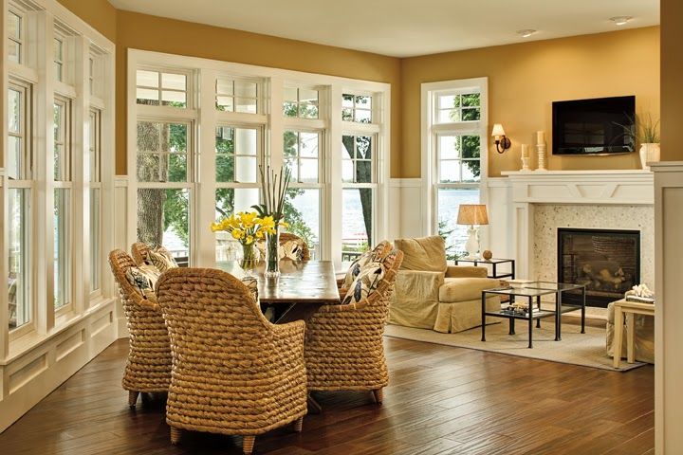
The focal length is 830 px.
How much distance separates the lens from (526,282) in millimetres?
8375

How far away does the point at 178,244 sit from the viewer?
25.8 feet

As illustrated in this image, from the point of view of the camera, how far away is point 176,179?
7812 mm

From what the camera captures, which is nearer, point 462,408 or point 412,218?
point 462,408

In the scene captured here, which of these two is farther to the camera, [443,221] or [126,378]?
[443,221]

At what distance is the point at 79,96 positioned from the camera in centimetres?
612

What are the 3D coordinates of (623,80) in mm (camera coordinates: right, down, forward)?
(2773, -1449, 8180)

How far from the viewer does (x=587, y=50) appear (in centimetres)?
841

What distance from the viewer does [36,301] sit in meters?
5.22

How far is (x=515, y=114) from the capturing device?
893cm

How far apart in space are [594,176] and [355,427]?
475cm

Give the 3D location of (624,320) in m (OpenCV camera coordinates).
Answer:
(2.08, 0.69, 6.11)

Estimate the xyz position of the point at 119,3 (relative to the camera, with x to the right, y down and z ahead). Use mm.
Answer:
(-1861, -1885, 6996)

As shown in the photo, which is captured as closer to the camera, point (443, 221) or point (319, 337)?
point (319, 337)

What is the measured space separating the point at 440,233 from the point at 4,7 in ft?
20.2

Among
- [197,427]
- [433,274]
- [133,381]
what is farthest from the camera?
[433,274]

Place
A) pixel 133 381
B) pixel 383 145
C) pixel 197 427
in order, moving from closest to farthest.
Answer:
1. pixel 197 427
2. pixel 133 381
3. pixel 383 145

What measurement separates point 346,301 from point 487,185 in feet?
15.0

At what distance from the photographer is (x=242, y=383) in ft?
12.9

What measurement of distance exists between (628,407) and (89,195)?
4.25 meters

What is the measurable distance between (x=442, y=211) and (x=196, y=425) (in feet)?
20.0

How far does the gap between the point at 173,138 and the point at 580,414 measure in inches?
183

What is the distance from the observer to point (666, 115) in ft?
11.6
